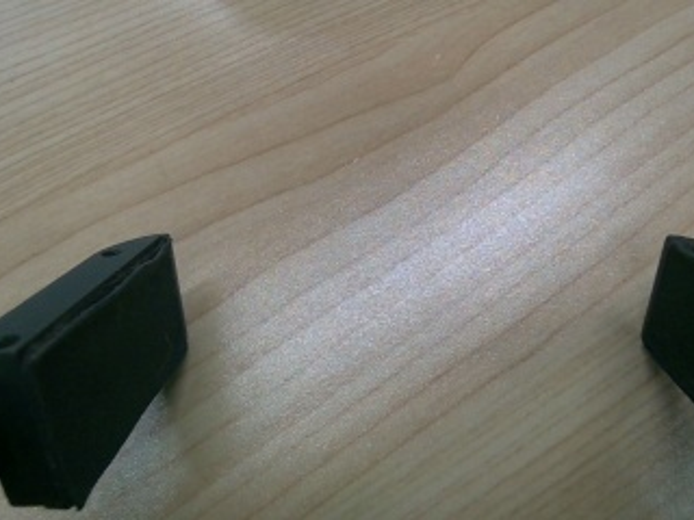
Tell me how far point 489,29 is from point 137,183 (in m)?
0.100

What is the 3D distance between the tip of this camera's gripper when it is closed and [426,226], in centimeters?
0.6

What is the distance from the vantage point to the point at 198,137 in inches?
4.66

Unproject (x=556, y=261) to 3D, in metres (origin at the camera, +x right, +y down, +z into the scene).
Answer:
(0.046, 0.000, 0.100)

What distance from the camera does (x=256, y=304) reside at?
0.331 ft

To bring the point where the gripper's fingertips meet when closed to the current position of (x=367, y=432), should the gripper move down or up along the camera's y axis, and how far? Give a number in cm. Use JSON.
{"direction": "down", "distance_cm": 3.7}

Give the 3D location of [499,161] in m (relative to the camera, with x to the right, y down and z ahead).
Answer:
(0.037, -0.024, 0.111)

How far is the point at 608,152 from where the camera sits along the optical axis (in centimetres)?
11.0

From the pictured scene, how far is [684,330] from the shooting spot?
7.3 cm

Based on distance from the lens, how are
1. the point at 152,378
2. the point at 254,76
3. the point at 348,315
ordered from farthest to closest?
1. the point at 254,76
2. the point at 348,315
3. the point at 152,378

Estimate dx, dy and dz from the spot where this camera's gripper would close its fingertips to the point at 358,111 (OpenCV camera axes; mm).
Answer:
(-10, -33, 12)

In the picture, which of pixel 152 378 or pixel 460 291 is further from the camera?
pixel 460 291

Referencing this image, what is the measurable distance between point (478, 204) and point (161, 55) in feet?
0.305

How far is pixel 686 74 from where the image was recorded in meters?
0.117

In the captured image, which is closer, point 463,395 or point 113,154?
point 463,395

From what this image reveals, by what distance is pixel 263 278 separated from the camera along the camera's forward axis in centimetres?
10.3

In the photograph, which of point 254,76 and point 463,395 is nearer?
point 463,395

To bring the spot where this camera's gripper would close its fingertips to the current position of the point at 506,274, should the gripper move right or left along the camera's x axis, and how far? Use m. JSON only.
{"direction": "right", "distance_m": 0.021}

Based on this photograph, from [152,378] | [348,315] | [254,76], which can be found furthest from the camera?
[254,76]

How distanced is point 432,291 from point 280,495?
0.049 metres

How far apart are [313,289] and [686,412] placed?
0.079 m

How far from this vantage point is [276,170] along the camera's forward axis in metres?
0.113

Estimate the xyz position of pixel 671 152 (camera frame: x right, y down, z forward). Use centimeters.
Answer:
(7.9, -2.6, 10.9)

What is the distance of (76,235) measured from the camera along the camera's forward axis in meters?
0.110

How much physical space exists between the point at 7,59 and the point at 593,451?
0.170 meters

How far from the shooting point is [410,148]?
11.3cm

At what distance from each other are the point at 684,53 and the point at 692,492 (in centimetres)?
11.0
